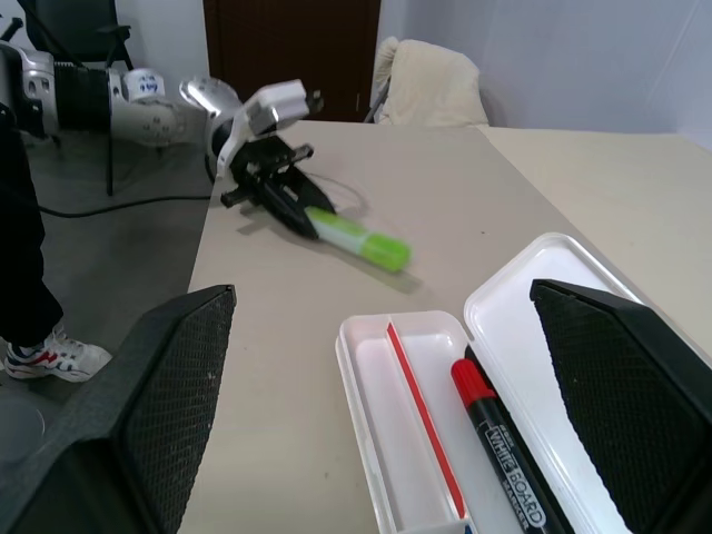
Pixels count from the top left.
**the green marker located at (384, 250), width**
roughly 2.5 cm

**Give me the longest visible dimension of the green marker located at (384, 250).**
roughly 9.8 cm

